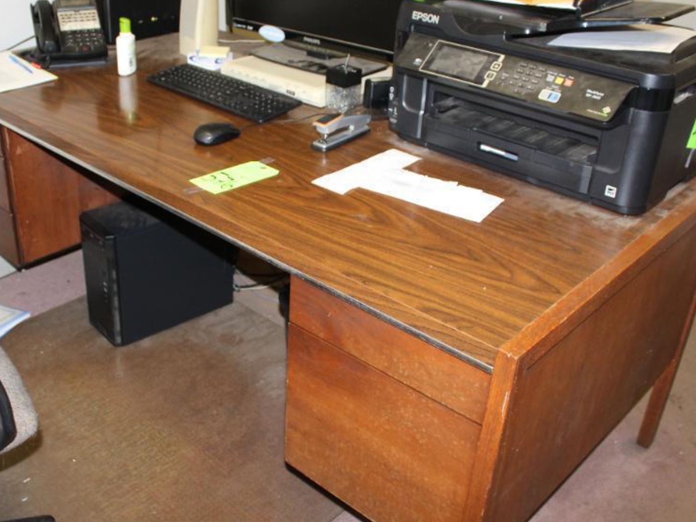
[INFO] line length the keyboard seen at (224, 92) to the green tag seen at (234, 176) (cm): 44.7
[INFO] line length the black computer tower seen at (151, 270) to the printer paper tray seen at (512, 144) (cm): 110.6
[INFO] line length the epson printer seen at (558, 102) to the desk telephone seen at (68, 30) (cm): 134.4
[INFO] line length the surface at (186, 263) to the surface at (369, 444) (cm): 112.1
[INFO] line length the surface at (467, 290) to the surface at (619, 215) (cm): 40.5
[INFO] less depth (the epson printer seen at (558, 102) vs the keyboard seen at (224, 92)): epson printer
